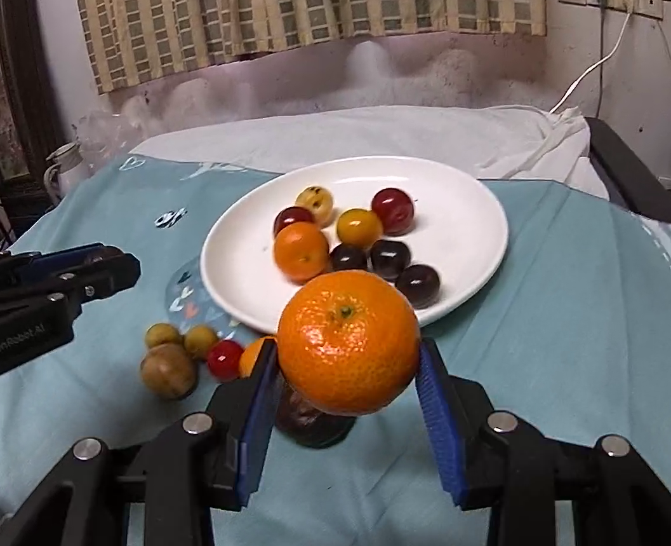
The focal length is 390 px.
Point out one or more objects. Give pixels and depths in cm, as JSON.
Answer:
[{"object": "plate", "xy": [459, 210], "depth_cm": 34.3}, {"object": "dark fruit", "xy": [313, 420], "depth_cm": 20.4}, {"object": "mandarin", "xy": [349, 344], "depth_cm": 10.5}]

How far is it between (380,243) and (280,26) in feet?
2.60

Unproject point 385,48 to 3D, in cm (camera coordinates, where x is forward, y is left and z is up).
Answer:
(95.1, -13.4, 62.1)

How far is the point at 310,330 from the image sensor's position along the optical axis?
0.11m

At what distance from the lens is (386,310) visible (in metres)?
0.11

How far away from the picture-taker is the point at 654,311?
21.8cm

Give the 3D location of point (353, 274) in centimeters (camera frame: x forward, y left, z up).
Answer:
(12.3, -0.6, -0.1)

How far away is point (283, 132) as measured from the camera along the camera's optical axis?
2.026ft

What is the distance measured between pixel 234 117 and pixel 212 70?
18.0cm

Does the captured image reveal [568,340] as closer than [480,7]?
Yes

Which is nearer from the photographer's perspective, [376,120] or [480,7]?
[376,120]

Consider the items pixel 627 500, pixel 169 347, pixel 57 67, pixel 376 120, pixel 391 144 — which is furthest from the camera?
pixel 57 67

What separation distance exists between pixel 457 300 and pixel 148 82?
138.4cm

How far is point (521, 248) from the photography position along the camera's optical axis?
279 mm

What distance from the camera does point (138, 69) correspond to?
1.04 metres

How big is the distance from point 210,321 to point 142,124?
1.31m

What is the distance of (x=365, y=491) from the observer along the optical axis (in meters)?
0.18

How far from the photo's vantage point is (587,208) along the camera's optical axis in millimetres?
300
